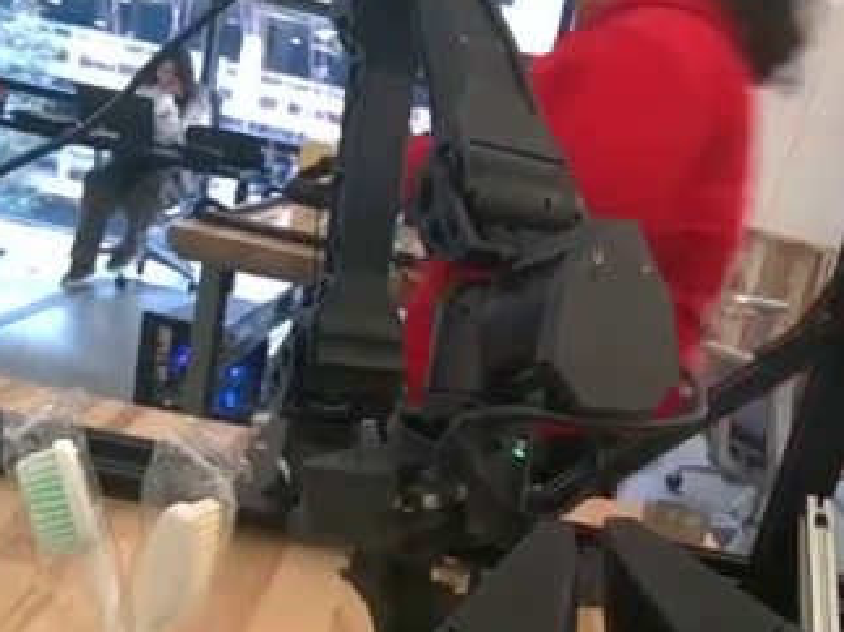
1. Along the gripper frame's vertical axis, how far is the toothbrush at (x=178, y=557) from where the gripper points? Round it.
Down by 6 centimeters.
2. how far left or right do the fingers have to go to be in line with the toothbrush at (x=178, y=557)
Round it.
Left by 10 centimeters.
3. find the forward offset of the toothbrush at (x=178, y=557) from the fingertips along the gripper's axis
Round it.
9 centimeters.
